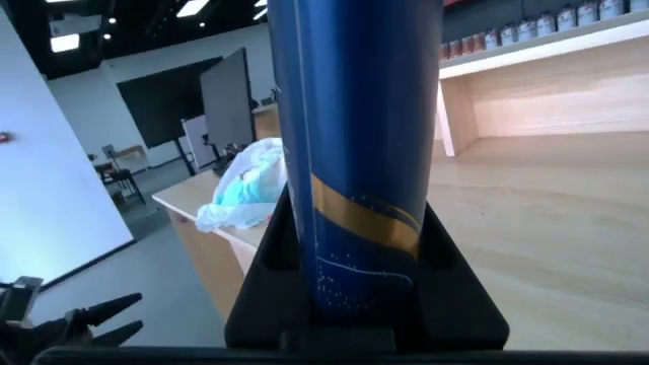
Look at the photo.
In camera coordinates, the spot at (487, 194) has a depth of 49.8 centimetres.
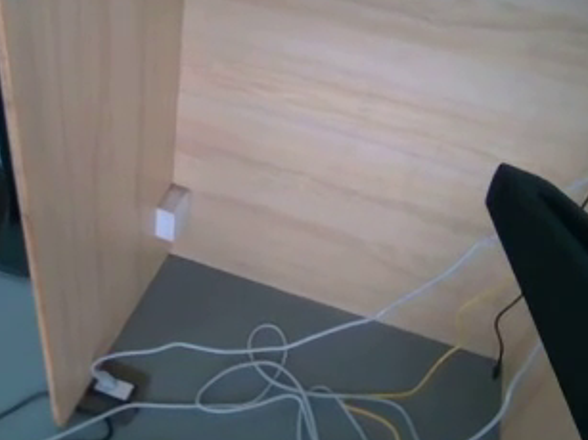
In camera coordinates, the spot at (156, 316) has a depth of 133.6 centimetres.
